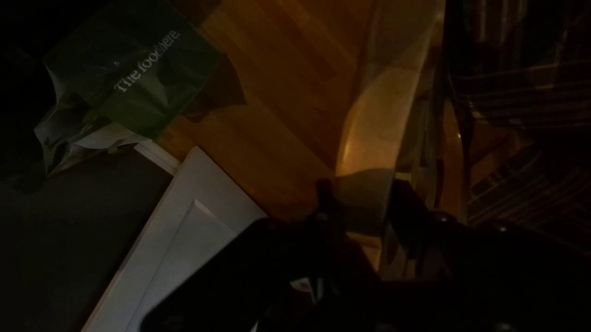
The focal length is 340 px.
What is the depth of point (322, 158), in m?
1.342
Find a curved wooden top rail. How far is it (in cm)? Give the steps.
Position in the image: (407, 20)
Endpoints: (352, 103), (408, 117)
Size in the image = √((408 - 352)² + (117 - 103)²) = 58 px
Real size ≈ 2.3 cm
Depth = focal length · real size / size in the image = 340 · 2.3 / 58 = 13.5 cm
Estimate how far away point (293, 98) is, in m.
1.173
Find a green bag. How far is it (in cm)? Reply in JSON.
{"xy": [132, 63], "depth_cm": 86.5}
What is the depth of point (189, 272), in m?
1.231
